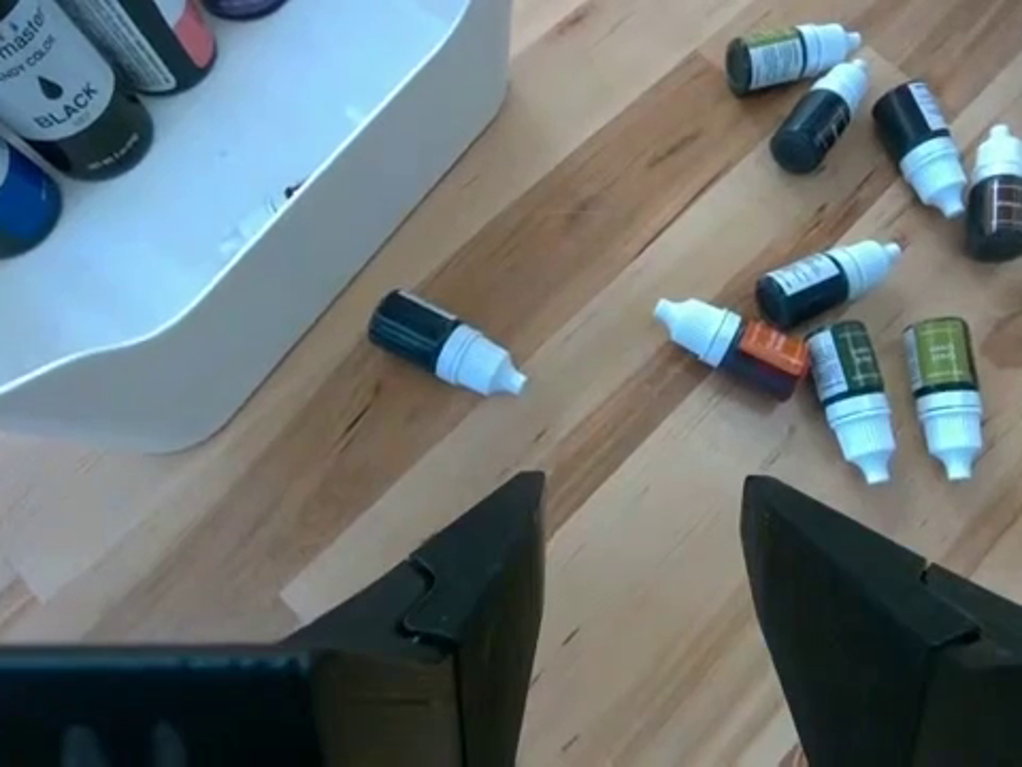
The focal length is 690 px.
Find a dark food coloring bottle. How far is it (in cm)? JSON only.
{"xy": [420, 331], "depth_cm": 20.9}
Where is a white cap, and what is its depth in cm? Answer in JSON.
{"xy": [703, 327], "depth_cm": 21.3}
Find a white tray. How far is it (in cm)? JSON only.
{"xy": [358, 71], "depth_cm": 24.5}
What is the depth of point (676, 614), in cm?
20.1
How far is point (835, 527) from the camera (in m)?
0.086
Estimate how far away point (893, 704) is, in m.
0.066
